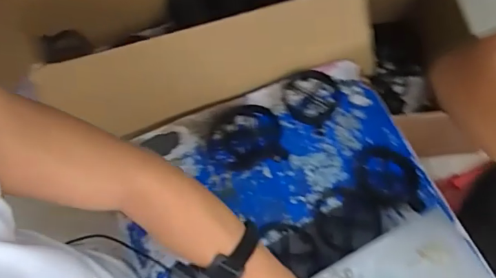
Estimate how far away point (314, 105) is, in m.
0.830
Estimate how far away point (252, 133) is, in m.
0.775
